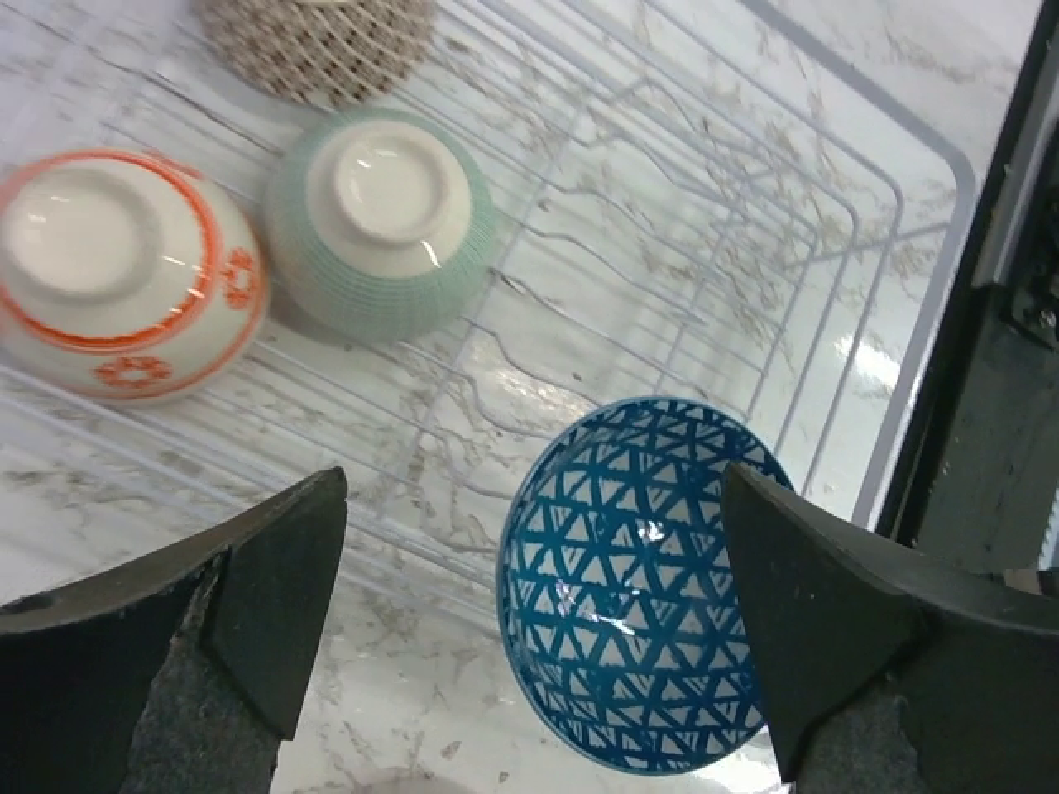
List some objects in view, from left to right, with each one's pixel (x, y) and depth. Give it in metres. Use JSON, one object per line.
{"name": "white and orange bowl", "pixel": [126, 277], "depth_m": 0.241}
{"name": "brown patterned bowl", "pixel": [321, 53], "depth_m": 0.286}
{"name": "light green bowl", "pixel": [351, 283], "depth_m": 0.278}
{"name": "white wire dish rack", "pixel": [697, 199], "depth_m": 0.411}

